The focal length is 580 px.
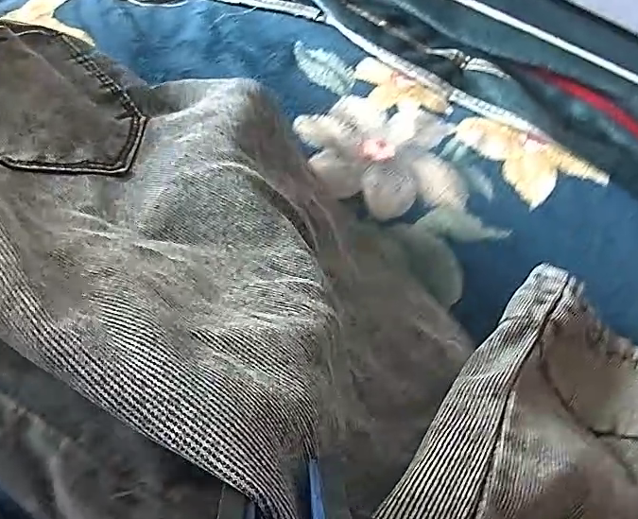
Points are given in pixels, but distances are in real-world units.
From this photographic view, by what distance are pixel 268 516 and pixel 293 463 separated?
12 mm

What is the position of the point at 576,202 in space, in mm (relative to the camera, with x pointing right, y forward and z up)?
(162, 341, 38)

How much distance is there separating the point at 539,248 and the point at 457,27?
0.208 metres

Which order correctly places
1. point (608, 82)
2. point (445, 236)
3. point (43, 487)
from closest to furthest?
point (43, 487) → point (445, 236) → point (608, 82)

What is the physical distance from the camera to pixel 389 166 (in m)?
0.350

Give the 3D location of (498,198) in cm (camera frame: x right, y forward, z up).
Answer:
(10.8, 33.9, 3.8)

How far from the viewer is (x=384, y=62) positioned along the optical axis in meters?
0.417

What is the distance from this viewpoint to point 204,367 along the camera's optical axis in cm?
11.3

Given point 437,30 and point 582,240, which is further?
point 437,30

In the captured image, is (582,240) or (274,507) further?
(582,240)

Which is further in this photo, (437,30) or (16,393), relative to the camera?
(437,30)

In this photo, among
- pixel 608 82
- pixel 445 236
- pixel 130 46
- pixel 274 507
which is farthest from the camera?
pixel 130 46

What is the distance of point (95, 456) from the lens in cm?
19.1

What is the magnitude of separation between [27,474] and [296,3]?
1.321 ft

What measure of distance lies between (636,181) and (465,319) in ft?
0.590

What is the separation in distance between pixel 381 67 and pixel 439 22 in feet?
0.231

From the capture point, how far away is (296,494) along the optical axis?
10.1 centimetres

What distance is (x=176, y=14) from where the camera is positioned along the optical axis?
0.452 meters

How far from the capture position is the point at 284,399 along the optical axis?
0.114 metres

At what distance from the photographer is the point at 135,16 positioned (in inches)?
17.66

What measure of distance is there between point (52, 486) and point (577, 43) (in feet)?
1.408

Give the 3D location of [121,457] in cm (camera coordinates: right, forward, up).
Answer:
(-7.1, 19.1, -7.0)

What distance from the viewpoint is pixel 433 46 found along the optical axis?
424 millimetres
